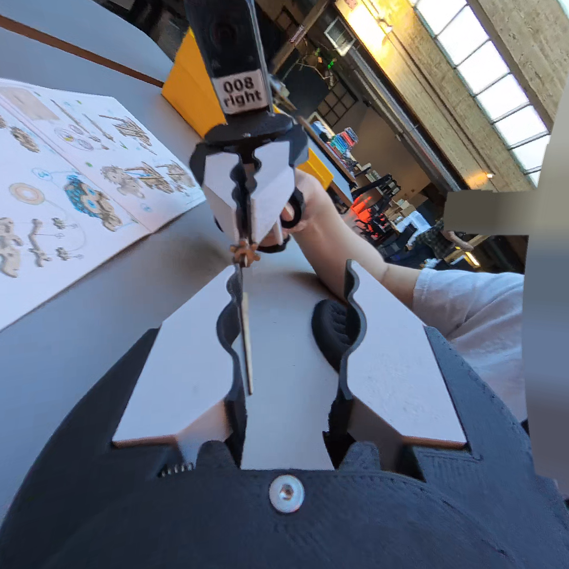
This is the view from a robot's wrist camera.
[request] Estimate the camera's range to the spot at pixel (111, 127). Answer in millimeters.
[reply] around 297 millimeters
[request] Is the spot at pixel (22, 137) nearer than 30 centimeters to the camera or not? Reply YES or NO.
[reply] YES
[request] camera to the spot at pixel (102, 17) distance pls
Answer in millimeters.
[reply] around 479 millimeters
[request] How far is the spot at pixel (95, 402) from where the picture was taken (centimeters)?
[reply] around 7.1 centimeters
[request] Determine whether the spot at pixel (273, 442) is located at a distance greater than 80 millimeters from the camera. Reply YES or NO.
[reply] YES
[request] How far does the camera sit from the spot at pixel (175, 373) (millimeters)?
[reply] around 78 millimeters
